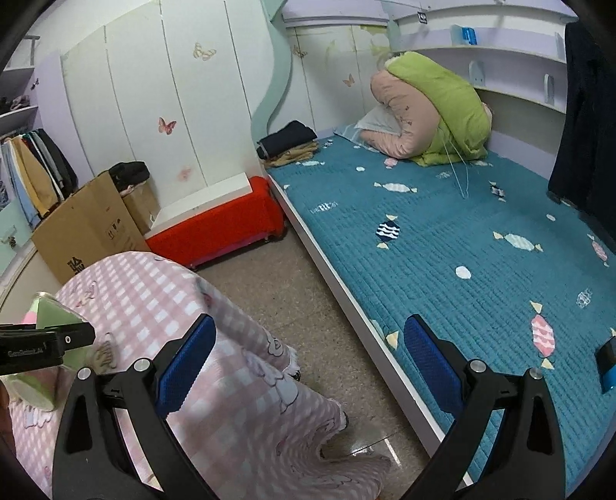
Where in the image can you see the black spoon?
I don't see any black spoon in this image.

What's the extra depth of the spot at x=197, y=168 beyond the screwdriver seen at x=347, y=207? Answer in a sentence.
I don't see a screwdriver.

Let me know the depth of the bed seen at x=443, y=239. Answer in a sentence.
I'd estimate 57.5 cm.

